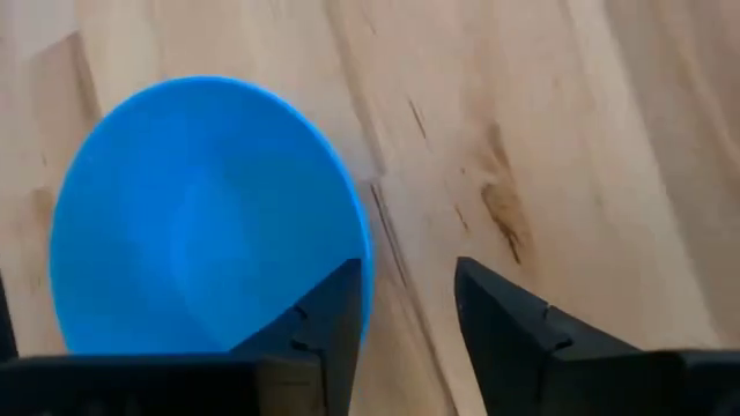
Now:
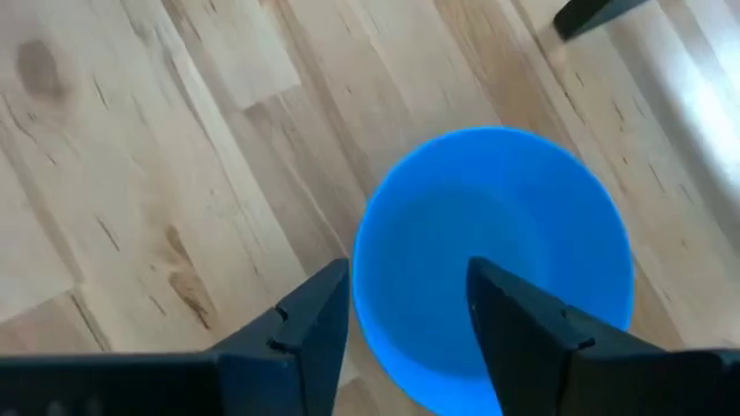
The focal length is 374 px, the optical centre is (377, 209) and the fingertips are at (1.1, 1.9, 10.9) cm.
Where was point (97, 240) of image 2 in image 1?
[405, 132]
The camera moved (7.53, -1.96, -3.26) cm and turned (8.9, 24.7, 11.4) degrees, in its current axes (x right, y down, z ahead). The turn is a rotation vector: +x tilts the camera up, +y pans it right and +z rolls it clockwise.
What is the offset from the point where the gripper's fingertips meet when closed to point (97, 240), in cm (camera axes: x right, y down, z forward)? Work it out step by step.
In image 1: (405, 132)
Lens distortion: small
Without the rotation = (405, 132) rotated by (-8.9, -24.7, -11.4) degrees = (229, 201)
Disparity in x = 229 − 97 = 132 px
Pixels from centre = 229 − 377 = -148 px
Depth = (focal length × move right − pixels from centre × move ahead) / disparity = (374 × 7.53 − (-148) × (-3.26)) / 132 = (2816.22 − 482.48) / 132 = 2333.74 / 132 = 17.7 cm
Right of the camera ≈ -13.4 cm
Down from the camera ≈ 1.5 cm
Offset = (right, down, depth) − fingertips = (-13.4, 1.5, 17.7) − (1.1, 1.9, 10.9) = (-14.5, -0.4, 6.8) cm
Would closing now pinch that exact spot? no
